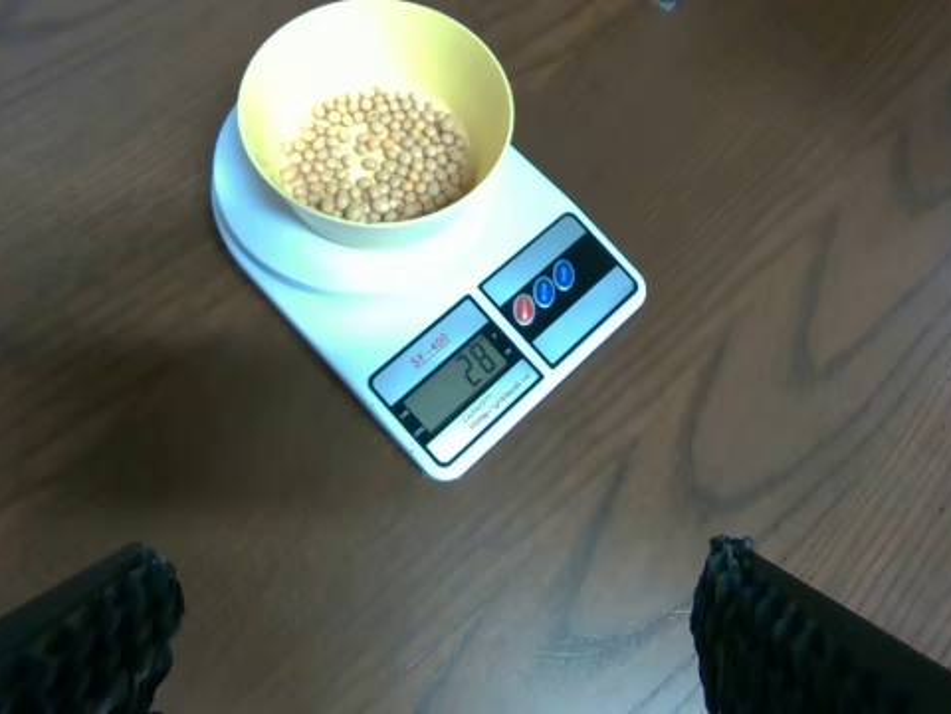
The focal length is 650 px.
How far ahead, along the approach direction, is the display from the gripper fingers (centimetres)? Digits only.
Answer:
20.7
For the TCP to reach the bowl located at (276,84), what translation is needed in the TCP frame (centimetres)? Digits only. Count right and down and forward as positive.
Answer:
[-7.7, -5.5, 25.0]
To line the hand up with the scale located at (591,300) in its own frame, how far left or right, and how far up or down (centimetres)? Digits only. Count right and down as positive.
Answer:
[7.6, 4.8]
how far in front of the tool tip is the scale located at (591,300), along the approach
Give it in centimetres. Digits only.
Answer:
24.1
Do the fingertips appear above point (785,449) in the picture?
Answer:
no
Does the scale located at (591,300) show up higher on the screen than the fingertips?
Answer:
yes
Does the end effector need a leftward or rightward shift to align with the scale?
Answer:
right
